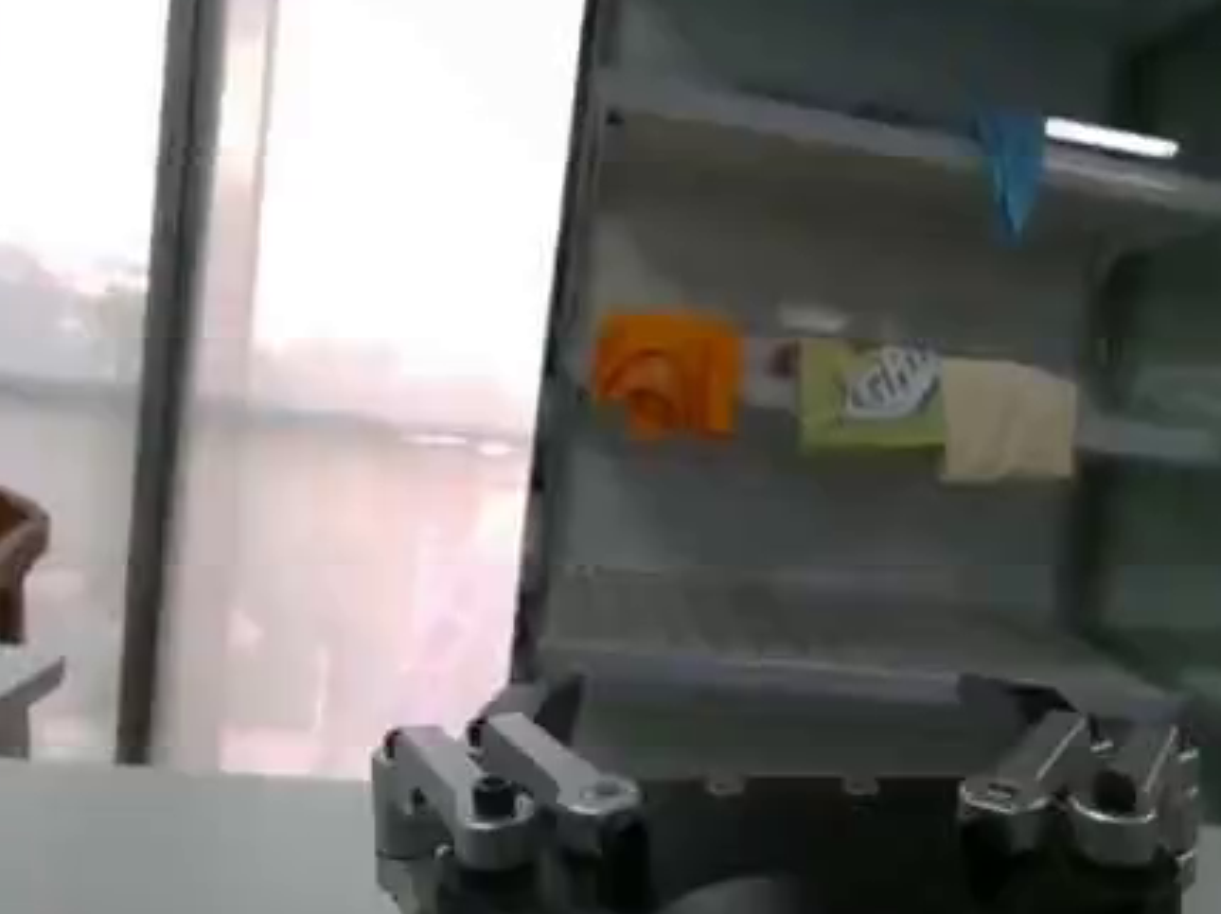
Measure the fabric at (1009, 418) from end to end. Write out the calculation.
Physical size ~ 15.3 cm
Endpoints: (1009, 361), (1009, 478)
Size in the image = 478 - 361 = 117 px
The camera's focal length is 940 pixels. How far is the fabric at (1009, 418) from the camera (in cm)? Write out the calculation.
Depth = focal length * physical size / size in the image = 940 * 15.3 / 117 = 122.9 cm
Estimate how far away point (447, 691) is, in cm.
173.6
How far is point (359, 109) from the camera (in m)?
1.639
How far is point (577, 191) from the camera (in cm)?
146.3
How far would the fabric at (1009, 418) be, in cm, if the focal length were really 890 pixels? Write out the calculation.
Depth = focal length * physical size / size in the image = 890 * 15.3 / 117 = 116.4 cm
